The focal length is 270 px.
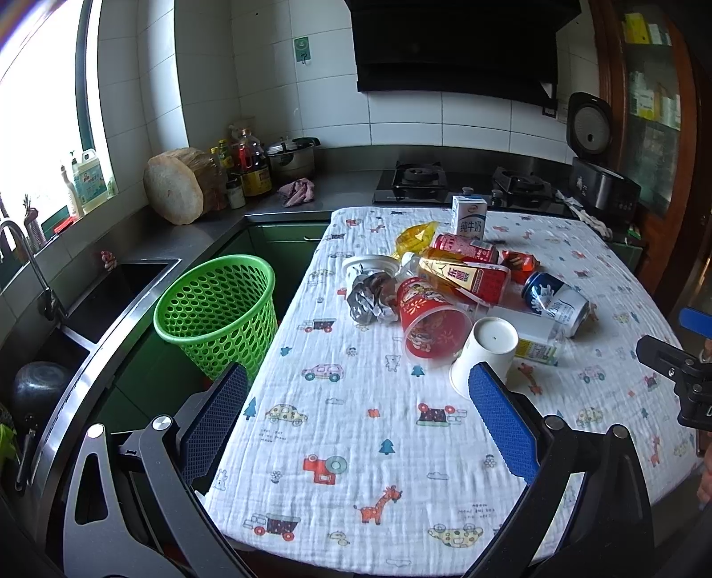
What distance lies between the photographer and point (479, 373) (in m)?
0.104

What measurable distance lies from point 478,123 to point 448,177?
319 millimetres

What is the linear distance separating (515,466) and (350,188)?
40.11 inches

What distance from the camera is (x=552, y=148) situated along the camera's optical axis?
946 mm

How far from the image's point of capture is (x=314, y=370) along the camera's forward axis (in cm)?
34.0

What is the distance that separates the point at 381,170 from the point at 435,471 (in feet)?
3.899

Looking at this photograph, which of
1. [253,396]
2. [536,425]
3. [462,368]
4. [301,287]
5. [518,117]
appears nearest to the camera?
[536,425]

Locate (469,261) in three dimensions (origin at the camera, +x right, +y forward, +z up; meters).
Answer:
(0.165, 0.385, 0.039)

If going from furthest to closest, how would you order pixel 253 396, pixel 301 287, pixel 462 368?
pixel 301 287
pixel 253 396
pixel 462 368

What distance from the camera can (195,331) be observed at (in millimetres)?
559

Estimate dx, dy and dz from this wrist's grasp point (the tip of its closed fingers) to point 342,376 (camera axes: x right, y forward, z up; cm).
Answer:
(-2.0, 20.0, -7.6)

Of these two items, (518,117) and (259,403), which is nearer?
(259,403)

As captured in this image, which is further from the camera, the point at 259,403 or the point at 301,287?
the point at 301,287

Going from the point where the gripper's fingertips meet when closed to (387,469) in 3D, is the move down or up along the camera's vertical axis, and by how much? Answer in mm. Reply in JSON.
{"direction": "down", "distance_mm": 148}

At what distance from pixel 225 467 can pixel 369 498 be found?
6.25 inches

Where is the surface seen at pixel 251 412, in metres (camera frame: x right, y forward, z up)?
(-0.131, 0.292, -0.153)

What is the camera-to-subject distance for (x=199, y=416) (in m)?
0.071

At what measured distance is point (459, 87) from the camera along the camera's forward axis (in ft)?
2.814

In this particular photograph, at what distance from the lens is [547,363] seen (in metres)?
0.299

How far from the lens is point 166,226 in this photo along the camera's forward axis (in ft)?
2.999

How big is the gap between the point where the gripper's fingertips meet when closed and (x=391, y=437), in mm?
184

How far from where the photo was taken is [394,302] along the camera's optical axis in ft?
1.295

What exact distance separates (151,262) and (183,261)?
0.159 metres

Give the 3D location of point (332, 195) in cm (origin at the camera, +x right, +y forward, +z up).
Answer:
(-9.4, 93.0, 32.2)

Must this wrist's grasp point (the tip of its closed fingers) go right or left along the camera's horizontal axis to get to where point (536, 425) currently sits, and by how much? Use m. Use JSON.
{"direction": "right", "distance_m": 0.056}

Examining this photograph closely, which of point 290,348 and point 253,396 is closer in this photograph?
point 253,396

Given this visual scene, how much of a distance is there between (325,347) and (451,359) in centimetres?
16.9
